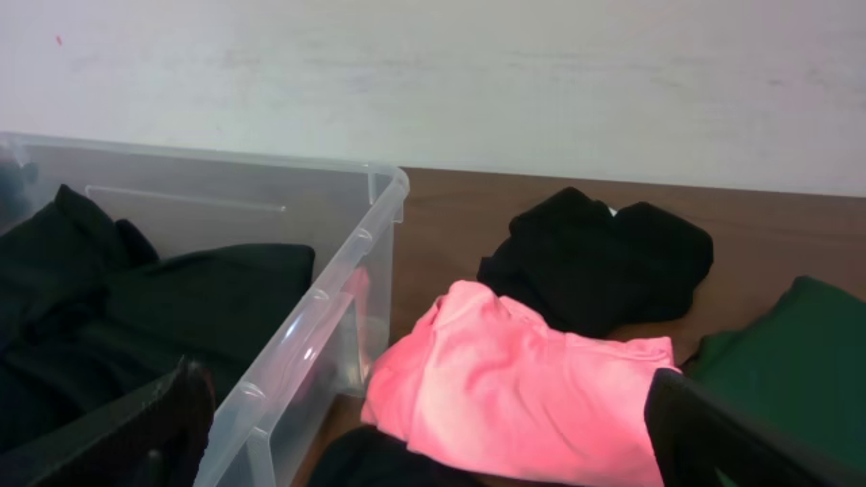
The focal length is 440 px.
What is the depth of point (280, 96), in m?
0.62
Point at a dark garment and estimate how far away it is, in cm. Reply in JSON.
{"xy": [602, 269], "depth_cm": 34.6}
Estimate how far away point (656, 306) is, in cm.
33.2
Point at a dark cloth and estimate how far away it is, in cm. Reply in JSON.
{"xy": [780, 367], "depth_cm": 23.8}
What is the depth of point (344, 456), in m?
0.24
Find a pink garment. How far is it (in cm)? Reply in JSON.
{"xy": [509, 397], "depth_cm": 23.5}
